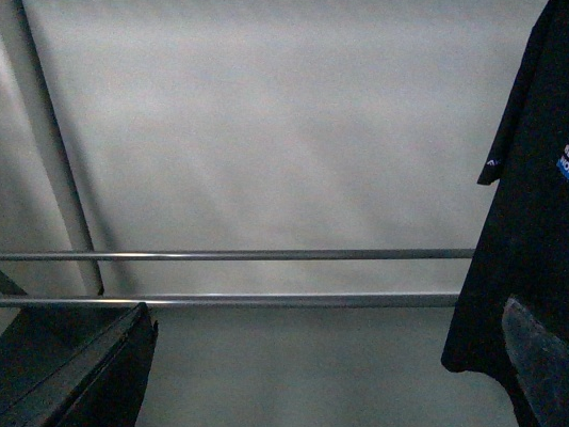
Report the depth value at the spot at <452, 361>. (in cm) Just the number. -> 90.0
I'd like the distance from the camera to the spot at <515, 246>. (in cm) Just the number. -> 73.8
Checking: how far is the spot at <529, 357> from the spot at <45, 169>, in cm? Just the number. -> 151.6
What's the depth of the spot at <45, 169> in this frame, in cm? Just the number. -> 135.2
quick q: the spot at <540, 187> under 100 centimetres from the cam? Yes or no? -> yes
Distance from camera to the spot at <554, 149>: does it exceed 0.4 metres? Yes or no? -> yes
